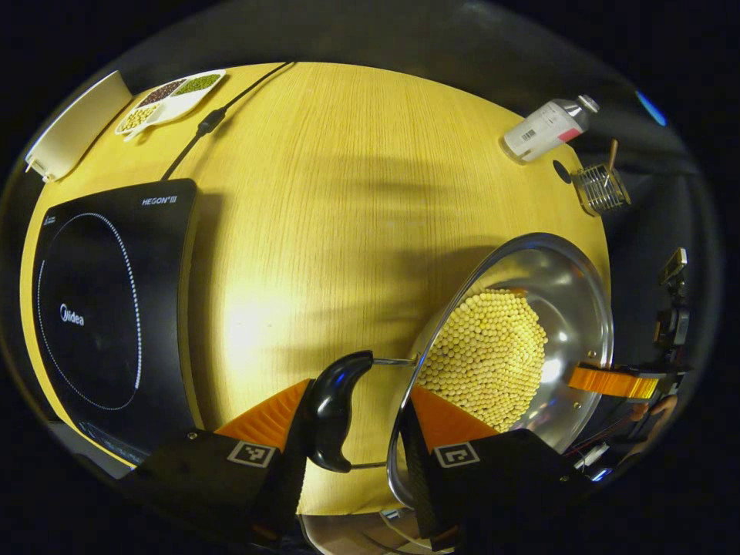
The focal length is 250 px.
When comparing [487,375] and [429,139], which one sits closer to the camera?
[487,375]

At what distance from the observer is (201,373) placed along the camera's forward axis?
163mm

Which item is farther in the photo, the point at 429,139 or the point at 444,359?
the point at 429,139

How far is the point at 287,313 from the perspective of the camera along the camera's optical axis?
0.189 meters

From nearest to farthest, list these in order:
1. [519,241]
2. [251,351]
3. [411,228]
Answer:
[519,241] < [251,351] < [411,228]

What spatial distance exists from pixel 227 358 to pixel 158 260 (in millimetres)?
107

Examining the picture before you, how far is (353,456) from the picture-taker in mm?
178

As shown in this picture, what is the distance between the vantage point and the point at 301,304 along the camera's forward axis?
19.2 cm

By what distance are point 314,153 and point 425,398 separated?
0.247 metres

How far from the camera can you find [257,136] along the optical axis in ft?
0.653

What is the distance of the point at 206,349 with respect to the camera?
16.8 cm

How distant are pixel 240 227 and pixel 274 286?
0.218ft

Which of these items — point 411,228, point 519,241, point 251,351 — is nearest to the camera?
point 519,241

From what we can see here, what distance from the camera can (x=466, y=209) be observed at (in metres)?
0.239

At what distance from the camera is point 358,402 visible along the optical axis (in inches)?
7.44

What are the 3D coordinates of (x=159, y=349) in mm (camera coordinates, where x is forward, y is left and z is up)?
(118, 145, -56)

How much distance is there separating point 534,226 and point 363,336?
0.261 metres

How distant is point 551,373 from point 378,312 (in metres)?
0.209

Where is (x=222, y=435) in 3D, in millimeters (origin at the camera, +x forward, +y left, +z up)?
(61, 54, -67)

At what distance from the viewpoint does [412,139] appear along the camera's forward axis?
23.8 centimetres

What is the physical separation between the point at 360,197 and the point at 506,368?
8.73 inches

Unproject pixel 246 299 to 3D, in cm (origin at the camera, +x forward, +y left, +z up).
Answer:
(18.3, 10.1, -2.0)

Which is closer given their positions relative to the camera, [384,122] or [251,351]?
[251,351]
